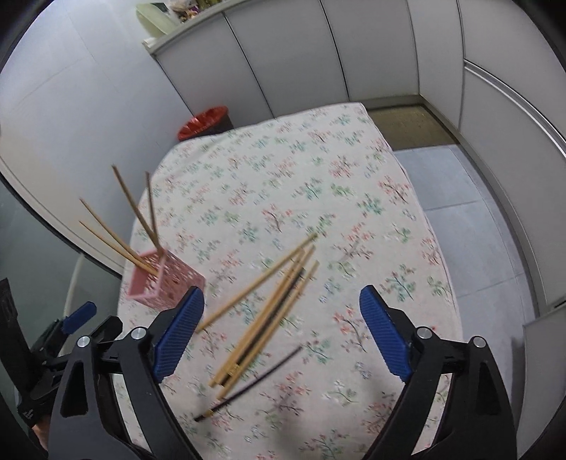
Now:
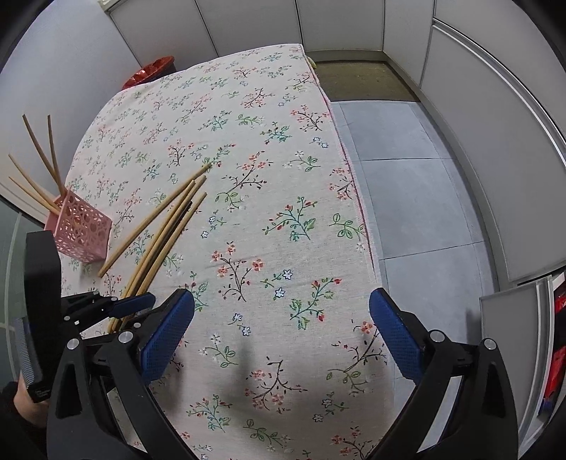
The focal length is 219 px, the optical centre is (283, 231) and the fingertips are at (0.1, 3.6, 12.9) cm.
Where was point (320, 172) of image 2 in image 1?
[413, 243]
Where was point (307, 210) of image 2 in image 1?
[408, 275]
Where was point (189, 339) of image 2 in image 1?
[312, 388]
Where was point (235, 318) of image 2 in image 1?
[356, 366]
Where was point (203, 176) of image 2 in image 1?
[311, 245]
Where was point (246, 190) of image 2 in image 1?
[356, 259]
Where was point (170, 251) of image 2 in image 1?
[287, 314]
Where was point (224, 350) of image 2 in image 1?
[346, 392]
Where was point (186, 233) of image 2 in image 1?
[302, 298]
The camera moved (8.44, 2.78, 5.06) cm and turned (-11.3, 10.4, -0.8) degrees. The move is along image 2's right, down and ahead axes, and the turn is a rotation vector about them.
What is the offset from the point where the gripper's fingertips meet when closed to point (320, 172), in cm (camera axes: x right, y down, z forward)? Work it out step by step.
In image 1: (413, 243)
Lens distortion: too large to triangulate
Depth ≈ 22.4 cm
Right of the camera ≈ 4.0 cm
Down from the camera ≈ -6.2 cm
From the fingertips = (right, down, depth) - fingertips = (4.0, -6.2, 22.4) - (0.1, 3.6, 12.9) = (3.9, -9.8, 9.5) cm
Would closing now pinch that exact spot? no
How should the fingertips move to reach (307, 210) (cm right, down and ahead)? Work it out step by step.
In image 1: (408, 275)
Lens distortion: too large to triangulate
Depth ≈ 21.0 cm
Right of the camera = (x - centre x) × depth / focal length = (307 - 283) × 21.0 / 219 = 2.3 cm
Down from the camera = (y - centre y) × depth / focal length = (210 - 231) × 21.0 / 219 = -2.0 cm
From the fingertips = (right, down, depth) - fingertips = (2.3, -2.0, 21.0) - (0.1, 3.6, 12.9) = (2.2, -5.6, 8.1) cm
Would closing now pinch that exact spot? no
